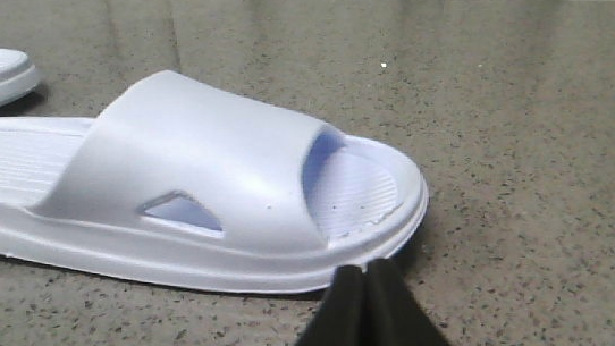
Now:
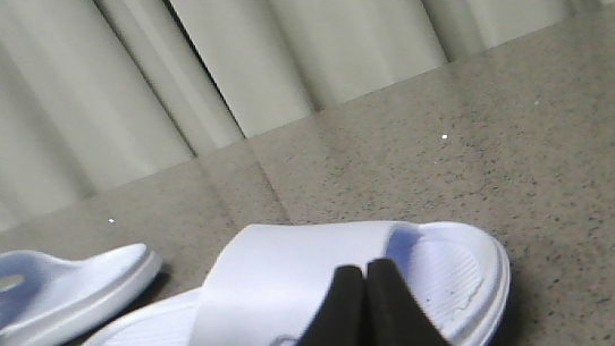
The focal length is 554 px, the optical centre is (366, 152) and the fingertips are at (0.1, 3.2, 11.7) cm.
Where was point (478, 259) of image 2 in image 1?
[398, 184]
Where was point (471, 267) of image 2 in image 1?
[388, 190]
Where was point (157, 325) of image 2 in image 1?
[22, 140]
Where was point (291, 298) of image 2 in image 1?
[201, 158]
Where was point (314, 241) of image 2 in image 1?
[238, 111]
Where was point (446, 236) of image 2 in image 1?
[370, 154]
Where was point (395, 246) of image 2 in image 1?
[318, 146]
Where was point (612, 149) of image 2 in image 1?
[539, 130]
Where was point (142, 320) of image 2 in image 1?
[4, 130]
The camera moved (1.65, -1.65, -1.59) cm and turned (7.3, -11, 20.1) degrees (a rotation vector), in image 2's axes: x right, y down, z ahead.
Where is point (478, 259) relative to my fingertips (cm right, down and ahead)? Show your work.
In image 1: (398, 184)
Lens distortion: small
With the camera's turn undone = (398, 184) rotated by (-7.3, 11, -20.1) degrees = (529, 224)
Parallax in x = 529 - 478 = 51 px
Pixels from centre = 529 - 366 = 163 px
Depth = (focal length · move right - pixels from centre · move ahead) / parallax = (554 · 1.65 - 163 · (-1.59)) / 51 = (914.1 - (-259.17)) / 51 = 1173.27 / 51 = 23.0 cm
Right of the camera = (x - centre x) · depth / focal length = (478 - 366) · 23.0 / 554 = 4.6 cm
Down from the camera = (y - centre y) · depth / focal length = (259 - 152) · 23.0 / 554 = 4.4 cm
Offset = (right, down, depth) - fingertips = (4.6, 4.4, 23.0) - (0.1, 3.2, 11.7) = (4.5, 1.2, 11.3) cm
Between the fingers? no
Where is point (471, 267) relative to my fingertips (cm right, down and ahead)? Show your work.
In image 1: (388, 190)
Lens distortion: small
With the camera's turn undone = (388, 190) rotated by (-7.3, 11, -20.1) degrees = (521, 233)
Parallax in x = 521 - 471 = 50 px
Pixels from centre = 521 - 366 = 155 px
Depth = (focal length · move right - pixels from centre · move ahead) / parallax = (554 · 1.65 - 155 · (-1.59)) / 50 = (914.1 - (-246.45)) / 50 = 1160.55 / 50 = 23.2 cm
Right of the camera = (x - centre x) · depth / focal length = (471 - 366) · 23.2 / 554 = 4.4 cm
Down from the camera = (y - centre y) · depth / focal length = (267 - 152) · 23.2 / 554 = 4.8 cm
Offset = (right, down, depth) - fingertips = (4.4, 4.8, 23.2) - (0.1, 3.2, 11.7) = (4.3, 1.6, 11.5) cm
Between the fingers? no
